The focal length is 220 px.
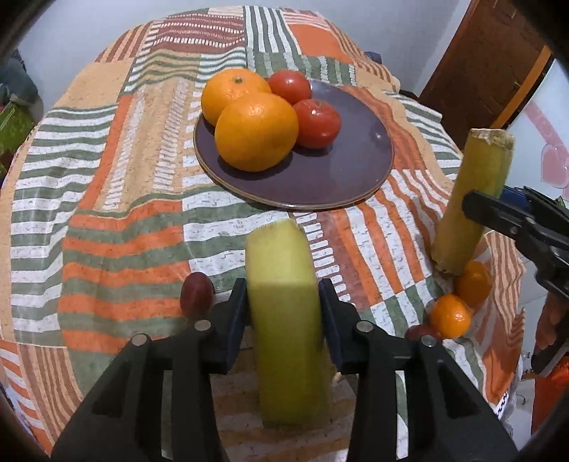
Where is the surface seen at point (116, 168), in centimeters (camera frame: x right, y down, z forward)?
(-16.6, -5.9, 16.2)

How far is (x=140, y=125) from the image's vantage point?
0.181m

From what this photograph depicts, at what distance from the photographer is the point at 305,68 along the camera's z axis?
290 mm

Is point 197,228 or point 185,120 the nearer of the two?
point 197,228

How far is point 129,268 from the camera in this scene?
0.121 m

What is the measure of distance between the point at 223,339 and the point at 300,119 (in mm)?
160

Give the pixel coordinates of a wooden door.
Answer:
(480,64)

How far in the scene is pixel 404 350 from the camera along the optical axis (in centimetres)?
6.3

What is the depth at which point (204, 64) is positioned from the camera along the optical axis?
24.6 cm

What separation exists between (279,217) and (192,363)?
0.359 feet

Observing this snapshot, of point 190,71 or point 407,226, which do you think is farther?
point 190,71

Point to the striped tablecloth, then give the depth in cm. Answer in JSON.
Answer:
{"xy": [107, 213], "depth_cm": 13.7}

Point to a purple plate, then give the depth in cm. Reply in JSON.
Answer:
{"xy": [356, 171], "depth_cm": 17.9}

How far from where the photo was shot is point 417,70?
1327 millimetres

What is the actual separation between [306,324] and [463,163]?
0.421 feet

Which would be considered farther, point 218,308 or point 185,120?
point 185,120

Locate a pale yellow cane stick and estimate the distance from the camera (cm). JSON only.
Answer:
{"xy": [285, 313], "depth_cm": 9.1}

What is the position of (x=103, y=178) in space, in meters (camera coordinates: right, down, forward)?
(-0.177, -0.049, 0.154)

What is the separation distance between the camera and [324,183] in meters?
0.170

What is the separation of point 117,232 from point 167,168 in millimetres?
67

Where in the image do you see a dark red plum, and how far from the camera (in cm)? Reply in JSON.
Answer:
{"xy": [196, 291], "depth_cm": 11.0}

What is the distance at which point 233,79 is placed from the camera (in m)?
0.152
